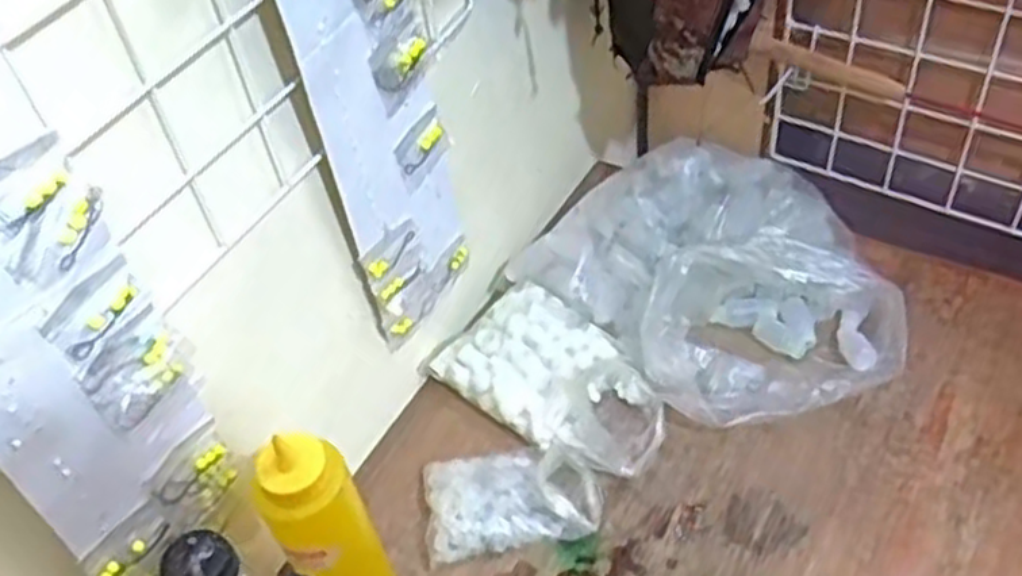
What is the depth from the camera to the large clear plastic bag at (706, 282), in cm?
84.1
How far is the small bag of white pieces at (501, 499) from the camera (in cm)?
74.1
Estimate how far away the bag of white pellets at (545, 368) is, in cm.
80.5
